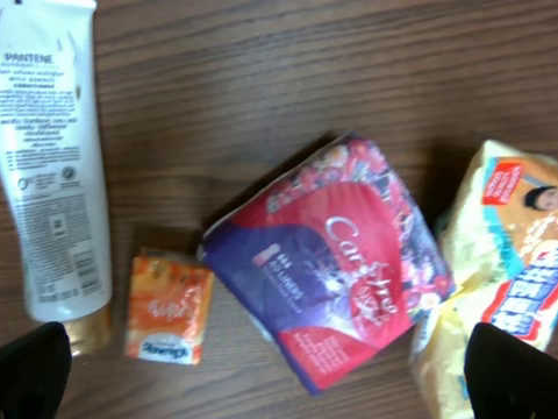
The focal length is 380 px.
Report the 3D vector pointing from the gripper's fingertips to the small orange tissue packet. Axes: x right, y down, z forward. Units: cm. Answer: (-5.6, 1.1, 14.8)
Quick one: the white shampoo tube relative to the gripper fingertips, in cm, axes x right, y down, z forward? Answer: (-12.3, -12.0, 9.5)
